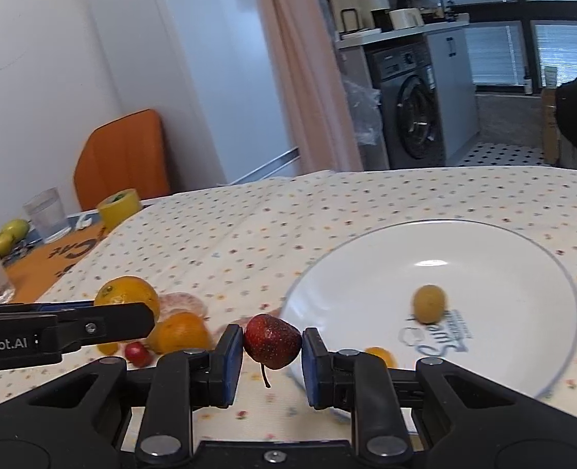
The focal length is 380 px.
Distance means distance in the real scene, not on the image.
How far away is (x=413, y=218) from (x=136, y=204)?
47.6 cm

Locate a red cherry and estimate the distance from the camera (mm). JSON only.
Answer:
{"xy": [138, 354], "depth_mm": 297}

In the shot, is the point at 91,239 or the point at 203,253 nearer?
the point at 203,253

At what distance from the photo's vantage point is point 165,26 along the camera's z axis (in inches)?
37.79

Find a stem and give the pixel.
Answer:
[263,375]

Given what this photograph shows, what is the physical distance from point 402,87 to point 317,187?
55.23 inches

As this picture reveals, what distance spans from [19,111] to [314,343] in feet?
4.83

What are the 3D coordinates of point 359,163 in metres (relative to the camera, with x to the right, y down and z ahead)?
(0.276, -0.274, 1.456)

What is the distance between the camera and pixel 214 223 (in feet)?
1.76

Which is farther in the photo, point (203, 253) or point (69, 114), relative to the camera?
point (69, 114)

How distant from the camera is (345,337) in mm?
272

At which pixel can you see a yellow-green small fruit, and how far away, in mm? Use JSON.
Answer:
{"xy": [429, 303], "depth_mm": 256}

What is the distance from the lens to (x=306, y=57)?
3.994 feet

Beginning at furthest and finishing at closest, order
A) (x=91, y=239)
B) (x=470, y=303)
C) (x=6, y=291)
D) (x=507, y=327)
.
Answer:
(x=91, y=239)
(x=6, y=291)
(x=470, y=303)
(x=507, y=327)

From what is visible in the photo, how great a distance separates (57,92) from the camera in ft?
3.90

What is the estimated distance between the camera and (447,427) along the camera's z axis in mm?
62

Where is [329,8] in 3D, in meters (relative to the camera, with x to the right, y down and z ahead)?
(0.183, -0.975, 1.454)

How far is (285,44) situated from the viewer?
1184 millimetres

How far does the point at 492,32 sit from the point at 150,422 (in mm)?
2918

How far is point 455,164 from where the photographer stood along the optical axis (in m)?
2.25
